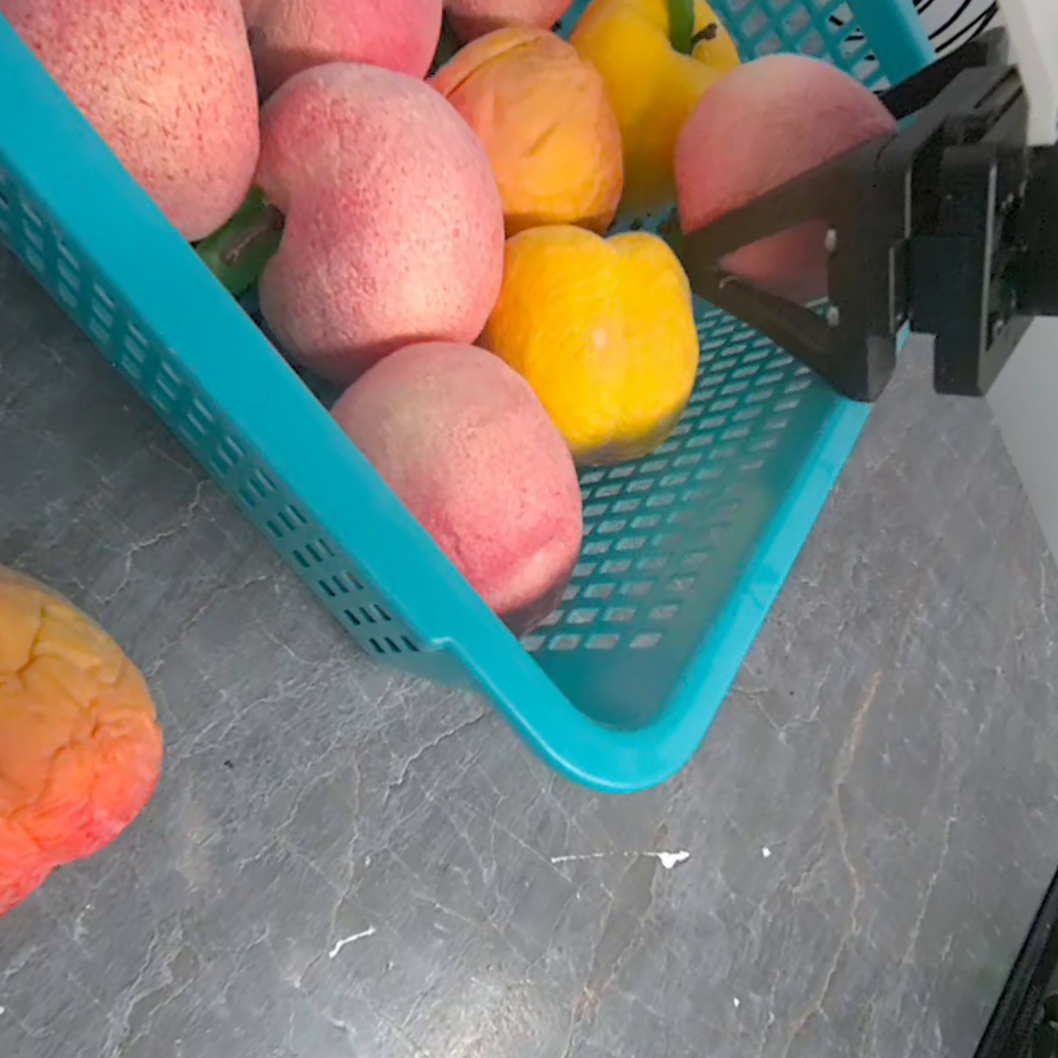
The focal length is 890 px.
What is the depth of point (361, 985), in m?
0.258
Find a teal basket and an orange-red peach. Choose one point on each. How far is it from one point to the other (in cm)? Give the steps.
Teal basket: pixel (612, 682), depth ≈ 21.9 cm
Orange-red peach: pixel (444, 417), depth ≈ 22.0 cm
Difference in the image plane ≈ 7.4 cm
Depth difference = 22.0 - 21.9 = 0.1 cm
Total distance = sqrt(difference in the image plane^2 + depth difference^2) = sqrt(7.4^2 + 0.1^2) = 7.4 cm
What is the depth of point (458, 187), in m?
0.238
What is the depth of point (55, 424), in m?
0.239
